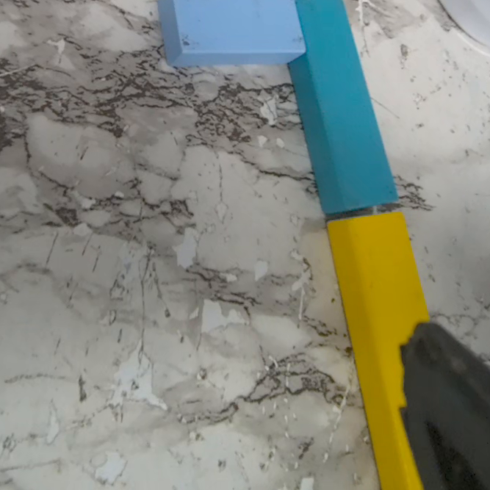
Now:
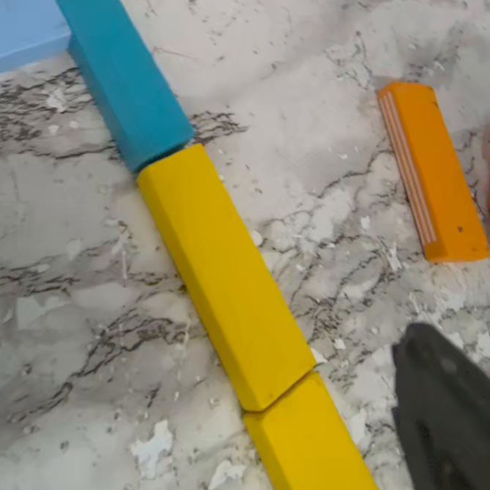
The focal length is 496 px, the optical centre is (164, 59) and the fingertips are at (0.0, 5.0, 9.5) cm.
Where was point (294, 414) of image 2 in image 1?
out of view
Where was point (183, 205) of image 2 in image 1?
[376, 270]
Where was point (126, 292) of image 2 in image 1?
[298, 334]
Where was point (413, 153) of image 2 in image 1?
out of view
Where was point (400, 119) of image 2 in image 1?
out of view
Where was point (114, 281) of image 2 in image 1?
[289, 318]
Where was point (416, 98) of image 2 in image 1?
out of view
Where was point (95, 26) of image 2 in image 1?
[327, 53]
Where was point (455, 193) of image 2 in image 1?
out of view
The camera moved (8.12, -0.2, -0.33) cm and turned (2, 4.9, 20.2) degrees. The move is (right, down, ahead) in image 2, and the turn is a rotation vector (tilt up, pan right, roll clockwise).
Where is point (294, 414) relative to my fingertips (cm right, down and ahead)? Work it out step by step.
Same point in image 1: out of view, so can't triangulate
Estimated depth ≈ 17.5 cm
Right of the camera ≈ 4.6 cm
Down from the camera ≈ 11.7 cm
From the fingertips = (right, down, depth) − fingertips = (4.6, 11.7, 17.5) − (0.0, 5.0, 9.5) = (4.6, 6.7, 8.0) cm
If I closed now, would that point be between the fingertips? no
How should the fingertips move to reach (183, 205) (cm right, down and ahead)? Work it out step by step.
Same point in image 1: (376, 270)
Lens distortion: small
Without the rotation = (376, 270) rotated by (-2, -4.9, -20.2) degrees = (391, 205)
Disparity in x = 391 − 183 = 208 px
Pixels from centre = 391 − 164 = 227 px
Depth = (focal length × move right − pixels from centre × move ahead) ÷ disparity = (496 × 8.12 − 227 × (-0.33)) ÷ 208 = (4027.52 − (-74.91)) ÷ 208 = 4102.43 ÷ 208 = 19.7 cm
Right of the camera ≈ 0.7 cm
Down from the camera ≈ 5.4 cm
From the fingertips = (right, down, depth) − fingertips = (0.7, 5.4, 19.7) − (0.0, 5.0, 9.5) = (0.7, 0.4, 10.2) cm
If I closed now, would that point be between the fingertips? no
